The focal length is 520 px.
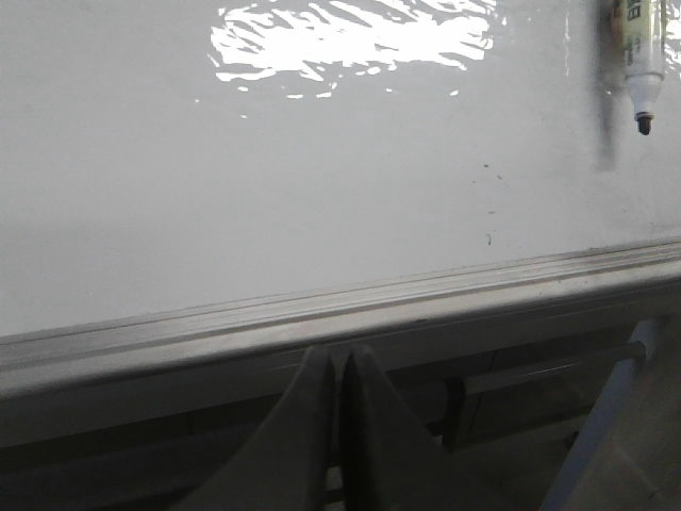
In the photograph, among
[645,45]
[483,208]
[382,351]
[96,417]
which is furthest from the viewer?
[645,45]

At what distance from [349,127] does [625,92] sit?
5.38 inches

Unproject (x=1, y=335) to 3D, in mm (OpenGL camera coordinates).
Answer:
(-109, -32, -169)

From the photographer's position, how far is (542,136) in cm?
23.1

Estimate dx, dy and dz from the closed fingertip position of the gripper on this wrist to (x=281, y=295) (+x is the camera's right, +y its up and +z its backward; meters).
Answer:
(-0.022, 0.011, -0.076)

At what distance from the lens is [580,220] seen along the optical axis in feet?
0.75

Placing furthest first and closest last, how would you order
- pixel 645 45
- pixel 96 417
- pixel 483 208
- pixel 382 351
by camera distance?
pixel 645 45, pixel 483 208, pixel 382 351, pixel 96 417

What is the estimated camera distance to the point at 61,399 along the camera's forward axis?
16.5 centimetres

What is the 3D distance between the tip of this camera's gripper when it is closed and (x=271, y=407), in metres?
0.09

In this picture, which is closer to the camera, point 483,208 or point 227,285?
point 227,285

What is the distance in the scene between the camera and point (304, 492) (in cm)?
6.3

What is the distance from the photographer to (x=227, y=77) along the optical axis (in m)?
0.20

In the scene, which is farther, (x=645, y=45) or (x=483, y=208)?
(x=645, y=45)

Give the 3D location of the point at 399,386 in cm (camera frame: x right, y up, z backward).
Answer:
(2.2, -5.9, -20.2)

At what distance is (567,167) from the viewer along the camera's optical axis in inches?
9.12

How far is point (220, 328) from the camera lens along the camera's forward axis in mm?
185

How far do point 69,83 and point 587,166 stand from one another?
212 millimetres

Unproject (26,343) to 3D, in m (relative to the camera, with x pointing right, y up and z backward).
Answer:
(-0.101, -0.035, -0.170)

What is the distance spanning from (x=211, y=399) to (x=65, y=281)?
0.205 ft

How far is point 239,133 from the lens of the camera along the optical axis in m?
0.20

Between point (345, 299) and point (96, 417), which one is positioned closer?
point (96, 417)

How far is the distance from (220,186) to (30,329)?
0.08m

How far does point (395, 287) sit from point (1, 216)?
138mm

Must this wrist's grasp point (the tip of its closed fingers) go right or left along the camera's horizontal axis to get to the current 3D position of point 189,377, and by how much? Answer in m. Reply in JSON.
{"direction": "left", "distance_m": 0.050}

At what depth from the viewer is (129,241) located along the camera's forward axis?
0.599ft

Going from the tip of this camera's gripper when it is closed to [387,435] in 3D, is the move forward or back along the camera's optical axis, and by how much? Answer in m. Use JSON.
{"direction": "back", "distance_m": 0.039}
